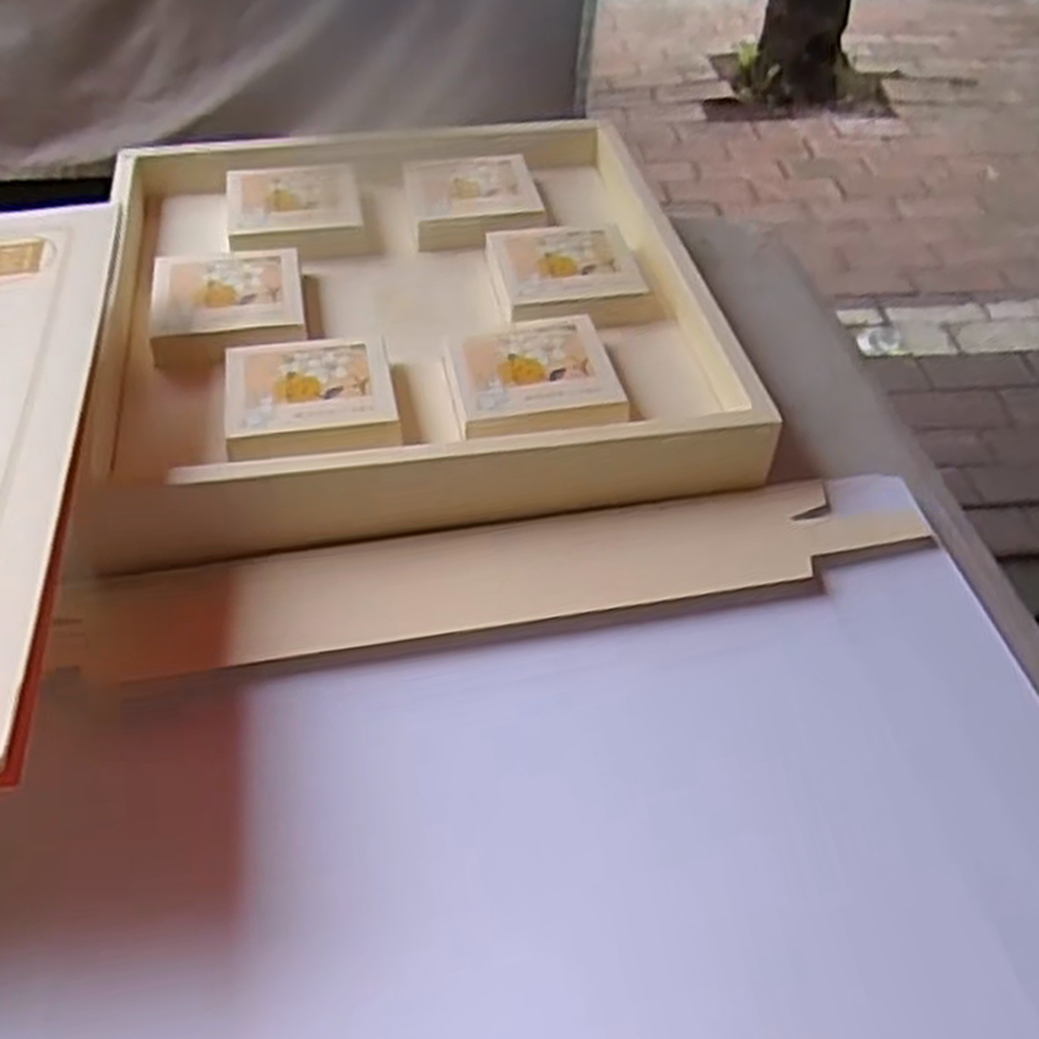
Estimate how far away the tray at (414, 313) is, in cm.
62.7
